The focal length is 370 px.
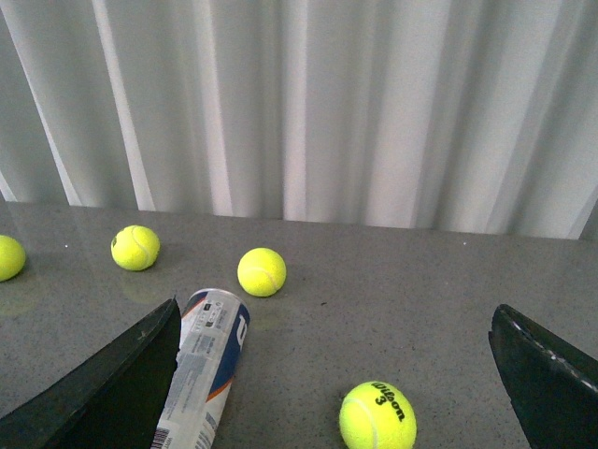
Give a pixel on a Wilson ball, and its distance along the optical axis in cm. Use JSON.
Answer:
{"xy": [377, 415], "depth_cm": 29.8}

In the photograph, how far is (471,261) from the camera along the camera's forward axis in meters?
0.61

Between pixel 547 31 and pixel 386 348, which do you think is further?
pixel 547 31

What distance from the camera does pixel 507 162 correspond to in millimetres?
622

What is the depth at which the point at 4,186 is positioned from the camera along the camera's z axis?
0.73 metres

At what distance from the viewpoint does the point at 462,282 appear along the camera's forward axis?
56.4cm

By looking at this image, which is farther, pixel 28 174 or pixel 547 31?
pixel 28 174

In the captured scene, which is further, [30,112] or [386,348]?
[30,112]

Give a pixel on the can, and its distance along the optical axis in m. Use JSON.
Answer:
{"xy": [207, 365], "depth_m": 0.336}

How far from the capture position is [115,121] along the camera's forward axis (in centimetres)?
65.9

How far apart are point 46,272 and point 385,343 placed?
0.51m

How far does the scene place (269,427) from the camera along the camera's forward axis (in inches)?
14.15

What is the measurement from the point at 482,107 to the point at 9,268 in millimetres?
756

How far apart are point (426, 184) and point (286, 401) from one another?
1.507ft

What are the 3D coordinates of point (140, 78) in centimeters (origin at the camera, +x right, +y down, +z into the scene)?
(-25.8, -24.5, 60.0)

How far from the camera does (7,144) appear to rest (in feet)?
2.25

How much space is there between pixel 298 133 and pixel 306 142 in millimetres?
21

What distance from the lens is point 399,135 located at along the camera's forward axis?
2.031ft

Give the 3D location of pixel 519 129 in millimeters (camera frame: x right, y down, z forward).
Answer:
(354, -160, 592)
